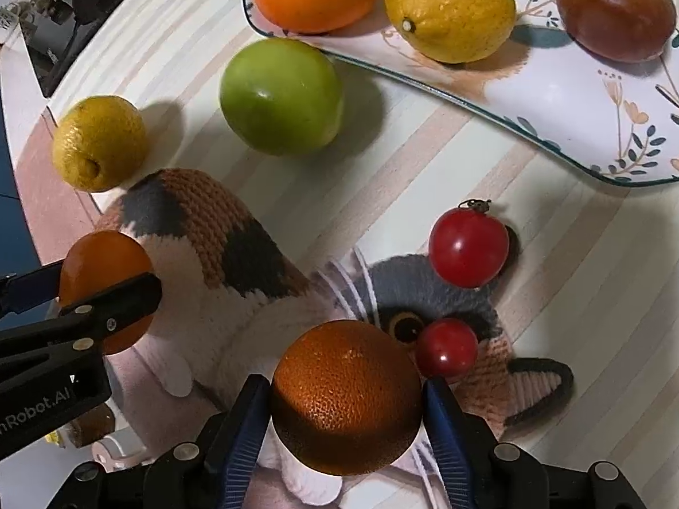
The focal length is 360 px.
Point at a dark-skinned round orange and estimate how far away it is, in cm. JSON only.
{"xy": [346, 388], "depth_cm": 9.6}
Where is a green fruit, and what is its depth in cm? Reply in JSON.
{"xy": [282, 98], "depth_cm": 11.8}
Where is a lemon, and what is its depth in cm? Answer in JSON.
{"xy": [100, 145], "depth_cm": 14.5}
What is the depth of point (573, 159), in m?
0.11
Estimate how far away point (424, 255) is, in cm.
15.0
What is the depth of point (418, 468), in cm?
14.7
